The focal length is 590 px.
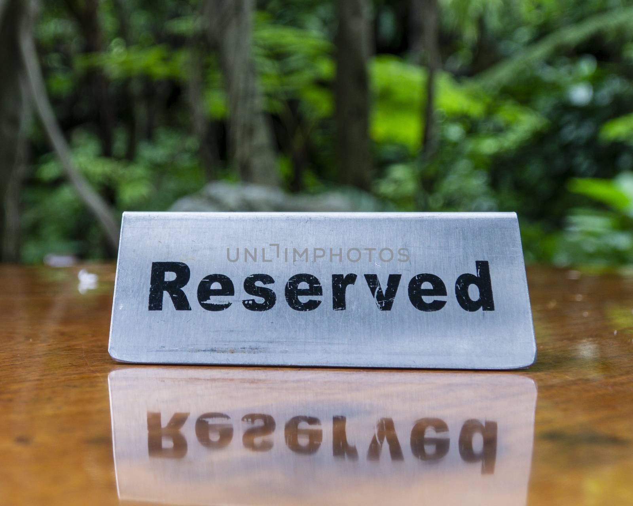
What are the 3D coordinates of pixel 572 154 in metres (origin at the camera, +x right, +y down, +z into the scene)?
(1.77, -0.68, 4.08)

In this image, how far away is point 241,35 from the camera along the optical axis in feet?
4.79

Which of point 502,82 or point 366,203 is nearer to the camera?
point 366,203

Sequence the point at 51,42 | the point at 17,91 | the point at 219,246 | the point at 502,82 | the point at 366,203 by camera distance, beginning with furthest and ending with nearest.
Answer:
the point at 51,42 → the point at 502,82 → the point at 366,203 → the point at 17,91 → the point at 219,246

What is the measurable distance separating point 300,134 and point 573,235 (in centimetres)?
172

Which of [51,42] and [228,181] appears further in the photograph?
[51,42]

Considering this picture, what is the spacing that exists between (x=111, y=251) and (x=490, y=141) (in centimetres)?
296

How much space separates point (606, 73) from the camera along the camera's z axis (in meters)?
3.89

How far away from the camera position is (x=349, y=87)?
1.96 meters

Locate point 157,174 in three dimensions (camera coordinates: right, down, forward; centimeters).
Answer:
(-100, -50, 373)

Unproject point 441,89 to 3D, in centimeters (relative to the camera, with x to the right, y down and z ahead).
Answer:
(59, -78, 281)

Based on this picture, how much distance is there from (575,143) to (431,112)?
250 centimetres

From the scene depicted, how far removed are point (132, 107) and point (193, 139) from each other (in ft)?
1.72

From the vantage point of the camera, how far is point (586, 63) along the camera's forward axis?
421 cm

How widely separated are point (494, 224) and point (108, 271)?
624 mm

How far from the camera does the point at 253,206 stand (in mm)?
1445

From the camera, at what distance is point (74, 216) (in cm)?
409

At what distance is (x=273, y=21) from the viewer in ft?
12.4

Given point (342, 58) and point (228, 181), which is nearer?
point (342, 58)

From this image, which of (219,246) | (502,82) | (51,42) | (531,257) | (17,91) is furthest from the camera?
(51,42)

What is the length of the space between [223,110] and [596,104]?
2.53 metres

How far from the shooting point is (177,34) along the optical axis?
3641 millimetres

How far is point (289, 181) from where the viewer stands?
12.0 feet
